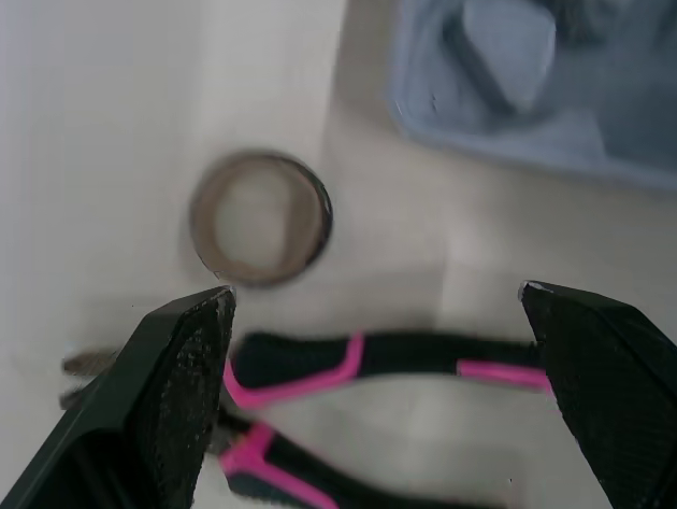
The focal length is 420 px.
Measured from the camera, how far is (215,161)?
0.134 meters

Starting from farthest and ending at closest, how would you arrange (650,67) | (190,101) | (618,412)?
(190,101) → (650,67) → (618,412)

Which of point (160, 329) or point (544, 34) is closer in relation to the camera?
point (160, 329)

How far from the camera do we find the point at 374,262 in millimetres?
129

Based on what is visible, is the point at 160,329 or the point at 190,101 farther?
the point at 190,101

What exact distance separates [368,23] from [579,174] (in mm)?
74

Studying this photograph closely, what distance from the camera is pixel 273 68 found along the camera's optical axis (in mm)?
130

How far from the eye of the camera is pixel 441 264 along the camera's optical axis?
0.126 m

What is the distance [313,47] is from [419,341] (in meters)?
0.093

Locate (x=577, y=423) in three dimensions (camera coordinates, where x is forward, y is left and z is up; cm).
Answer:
(8.2, -4.7, -3.3)

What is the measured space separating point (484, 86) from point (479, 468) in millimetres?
110

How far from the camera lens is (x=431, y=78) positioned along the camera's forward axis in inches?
4.38

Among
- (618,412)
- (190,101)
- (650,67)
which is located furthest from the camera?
(190,101)

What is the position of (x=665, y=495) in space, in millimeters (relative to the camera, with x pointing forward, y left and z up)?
(61, -48, -35)

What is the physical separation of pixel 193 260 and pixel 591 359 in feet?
0.371

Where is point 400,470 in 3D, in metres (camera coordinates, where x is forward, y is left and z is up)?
(0.131, -0.019, -0.068)

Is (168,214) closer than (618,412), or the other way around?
(618,412)

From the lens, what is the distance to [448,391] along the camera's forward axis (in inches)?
5.02

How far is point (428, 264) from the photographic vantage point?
0.126 meters

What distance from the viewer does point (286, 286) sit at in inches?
5.22

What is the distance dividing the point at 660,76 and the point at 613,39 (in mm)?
15

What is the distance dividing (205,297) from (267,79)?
0.075 metres

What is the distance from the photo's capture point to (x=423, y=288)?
5.00 inches
